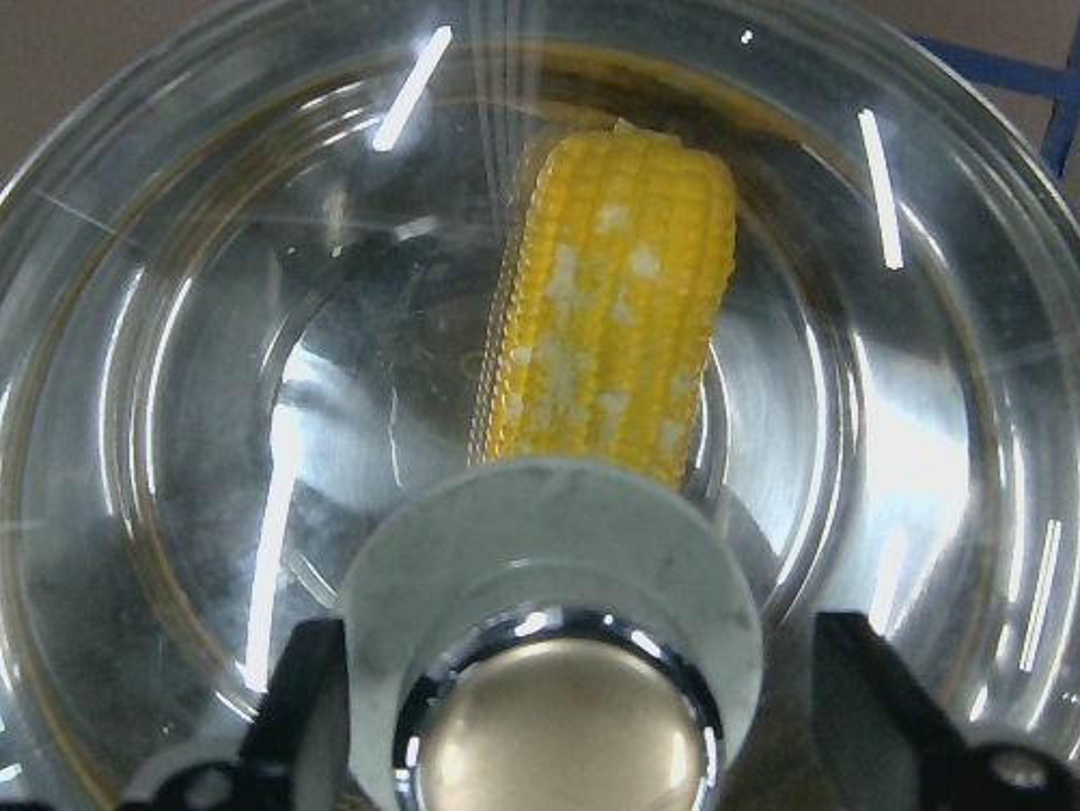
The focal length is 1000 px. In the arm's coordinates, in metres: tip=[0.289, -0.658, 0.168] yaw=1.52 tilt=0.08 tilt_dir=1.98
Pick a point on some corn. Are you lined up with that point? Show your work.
Corn: pixel (624, 259)
Spot straight below the gripper: (576, 654)
Error right in the picture ≈ 0.022 m
Error up in the picture ≈ 0.060 m
Picture right, in the arm's axes = (cos(yaw), sin(yaw)) = (cos(1.52), sin(1.52)) = (0.051, 0.999)
Picture up, in the arm's axes = (-sin(yaw), cos(yaw)) = (-0.999, 0.051)
Move = error right · picture right + error up · picture up = 0.022 · (0.051, 0.999) + 0.060 · (-0.999, 0.051) = (-0.059, 0.025) m
Target = tip + move = (0.289, -0.658) + (-0.059, 0.025) = (0.230, -0.633) m
Distance to move = √((-0.059)² + 0.025²) = 0.064 m
Lined up (within 0.02 m)? 0.064 ≥ 0.02, so no
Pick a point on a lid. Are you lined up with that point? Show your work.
Lid: pixel (199, 359)
Spot straight below the gripper: (576, 654)
Error right in the picture ≈ -0.081 m
Error up in the picture ≈ 0.036 m
Picture right, in the arm's axes = (cos(yaw), sin(yaw)) = (cos(1.52), sin(1.52)) = (0.051, 0.999)
Picture up, in the arm's axes = (-sin(yaw), cos(yaw)) = (-0.999, 0.051)
Move = error right · picture right + error up · picture up = -0.081 · (0.051, 0.999) + 0.036 · (-0.999, 0.051) = (-0.040, -0.079) m
Target = tip + move = (0.289, -0.658) + (-0.040, -0.079) = (0.249, -0.737) m
Distance to move = √((-0.040)² + (-0.079)²) = 0.089 m
Lined up (within 0.02 m)? 0.089 ≥ 0.02, so no
